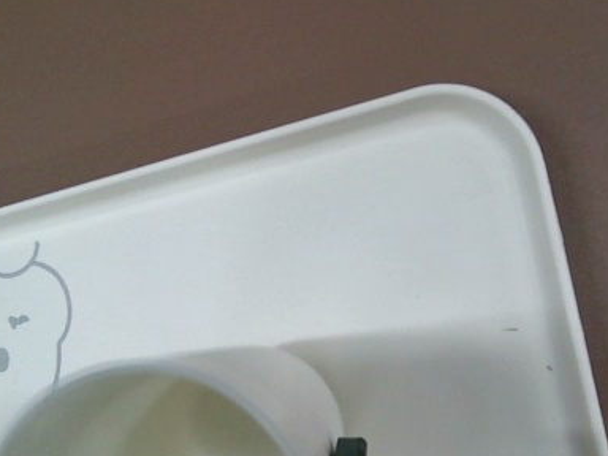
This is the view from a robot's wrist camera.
Say the depth of the tray at 379,214. Measure in centimeters.
approximately 20.5 centimeters
Find the cup and give the pixel.
159,418
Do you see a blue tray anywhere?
no
